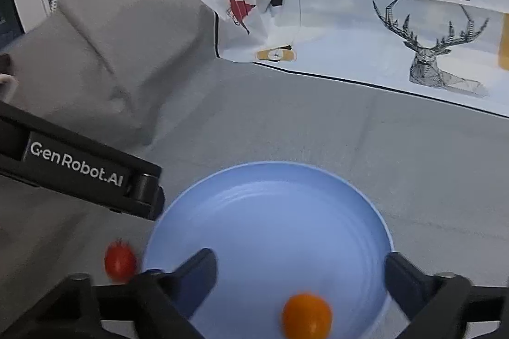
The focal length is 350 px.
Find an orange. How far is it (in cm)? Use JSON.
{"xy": [307, 319], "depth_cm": 20.5}
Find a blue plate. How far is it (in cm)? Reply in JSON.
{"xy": [267, 198], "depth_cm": 31.1}
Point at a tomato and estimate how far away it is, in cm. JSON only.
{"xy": [120, 260], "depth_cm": 23.1}
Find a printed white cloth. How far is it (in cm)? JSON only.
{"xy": [443, 41], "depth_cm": 50.0}
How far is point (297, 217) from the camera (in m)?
0.297
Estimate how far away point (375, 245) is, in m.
0.266
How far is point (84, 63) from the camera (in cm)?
28.5
